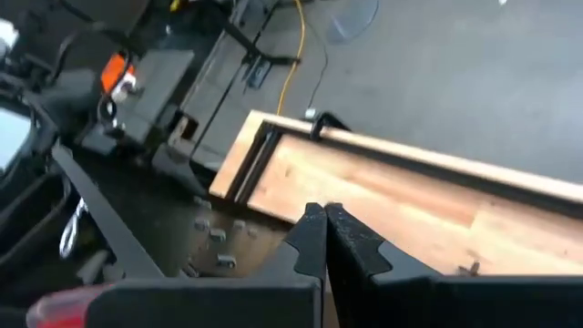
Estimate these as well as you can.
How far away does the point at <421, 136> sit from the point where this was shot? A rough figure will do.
1.4 m
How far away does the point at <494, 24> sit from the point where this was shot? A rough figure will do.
1.4 m
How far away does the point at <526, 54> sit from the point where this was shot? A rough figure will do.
1.2 m
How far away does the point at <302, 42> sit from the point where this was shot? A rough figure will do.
2.3 m
